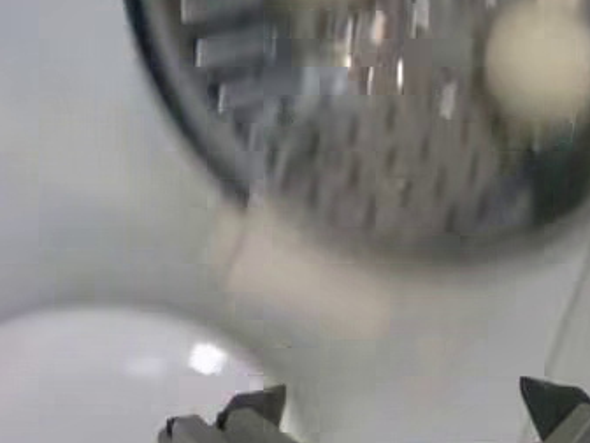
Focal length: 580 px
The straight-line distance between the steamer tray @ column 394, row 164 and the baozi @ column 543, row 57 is 0.102 m.
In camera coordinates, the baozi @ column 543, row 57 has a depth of 0.313 m.
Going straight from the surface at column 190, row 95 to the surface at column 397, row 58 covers 0.118 m.
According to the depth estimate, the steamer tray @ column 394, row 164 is 0.332 m from the camera.
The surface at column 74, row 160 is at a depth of 0.426 m.
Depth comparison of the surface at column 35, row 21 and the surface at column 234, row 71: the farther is the surface at column 35, row 21.
